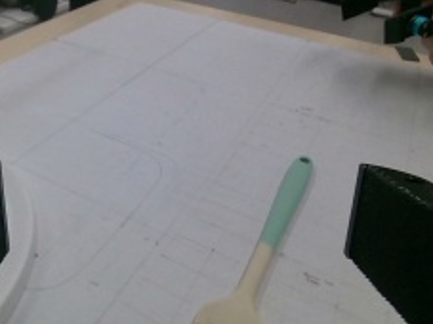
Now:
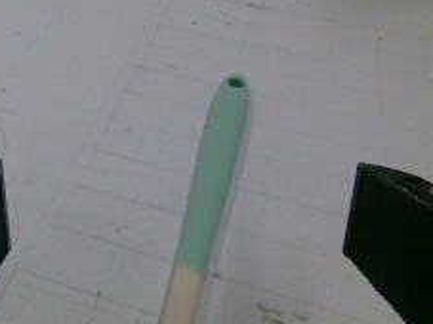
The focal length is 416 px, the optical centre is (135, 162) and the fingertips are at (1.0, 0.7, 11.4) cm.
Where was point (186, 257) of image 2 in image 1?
[265, 239]
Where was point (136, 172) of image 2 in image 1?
[237, 197]
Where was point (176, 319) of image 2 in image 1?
[256, 266]
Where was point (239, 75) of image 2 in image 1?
[307, 156]
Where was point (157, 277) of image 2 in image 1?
[246, 247]
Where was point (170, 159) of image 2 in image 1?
[259, 194]
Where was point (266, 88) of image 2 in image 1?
[324, 167]
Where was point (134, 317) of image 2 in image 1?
[232, 263]
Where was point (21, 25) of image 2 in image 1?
[170, 109]
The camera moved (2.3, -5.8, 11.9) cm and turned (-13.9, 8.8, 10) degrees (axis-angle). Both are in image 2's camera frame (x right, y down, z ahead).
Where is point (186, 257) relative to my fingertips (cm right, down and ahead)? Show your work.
Match in image 1: (265, 239)
Lens distortion: small
With the camera's turn undone = (265, 239) rotated by (13.9, -8.8, -10) degrees = (199, 119)
Disparity in y = 119 − 257 = -138 px
Pixels from centre = 119 − 162 = -43 px
Depth = (focal length × move down − pixels from centre × move ahead) ÷ disparity = (416 × (-5.8) − (-43) × 11.9) ÷ (-138) = (-2412.8 − (-511.7)) ÷ (-138) = -1901.1 ÷ (-138) = 13.8 cm
Right of the camera = (x − centre x) × depth ÷ focal length = (186 − 135) × 13.8 ÷ 416 = 1.7 cm
Down from the camera = (y − centre y) × depth ÷ focal length = (257 − 162) × 13.8 ÷ 416 = 3.2 cm
Offset = (right, down, depth) − fingertips = (1.7, 3.2, 13.8) − (1.0, 0.7, 11.4) = (0.7, 2.5, 2.4) cm
Between the fingers? no
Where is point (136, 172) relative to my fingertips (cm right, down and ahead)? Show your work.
Match in image 1: (237, 197)
Lens distortion: small
With the camera's turn undone = (237, 197) rotated by (13.9, -8.8, -10) degrees = (168, 84)
Disparity in y = 84 − 172 = -88 px
Pixels from centre = 84 − 162 = -78 px
Depth = (focal length × move down − pixels from centre × move ahead) ÷ disparity = (416 × (-5.8) − (-78) × 11.9) ÷ (-88) = (-2412.8 − (-928.2)) ÷ (-88) = -1484.6 ÷ (-88) = 16.9 cm
Right of the camera = (x − centre x) × depth ÷ focal length = (136 − 135) × 16.9 ÷ 416 = 0.0 cm
Down from the camera = (y − centre y) × depth ÷ focal length = (172 − 162) × 16.9 ÷ 416 = 0.4 cm
Offset = (right, down, depth) − fingertips = (0.0, 0.4, 16.9) − (1.0, 0.7, 11.4) = (-1.0, -0.3, 5.5) cm
Between the fingers? no
